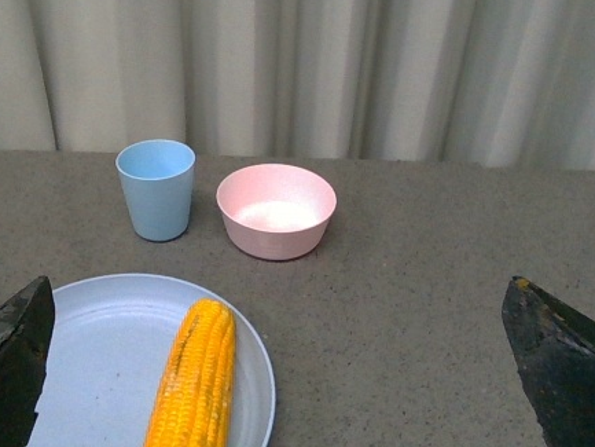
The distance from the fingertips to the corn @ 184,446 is 257 mm.
